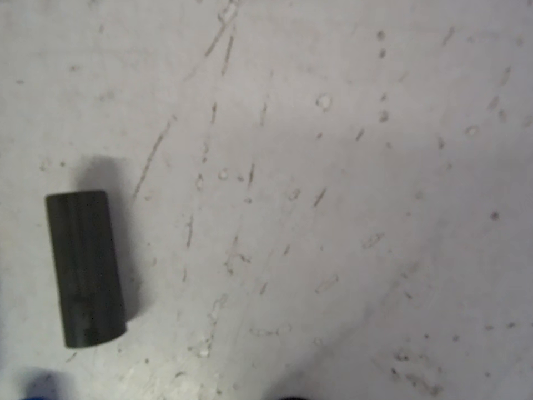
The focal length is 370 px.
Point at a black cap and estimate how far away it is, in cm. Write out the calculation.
Pixel: (80, 216)
Opposite edges: (74, 192), (98, 343)
Span in pixels = sqrt((98 - 74)**2 + (343 - 192)**2) = 153 px
Physical span ~ 3.3 cm
Distance from the camera = focal length * physical span / span in pixels = 370 * 3.3 / 153 = 8.0 cm
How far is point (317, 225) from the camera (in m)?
0.09
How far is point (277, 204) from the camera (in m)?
0.09
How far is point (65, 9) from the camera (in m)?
0.09
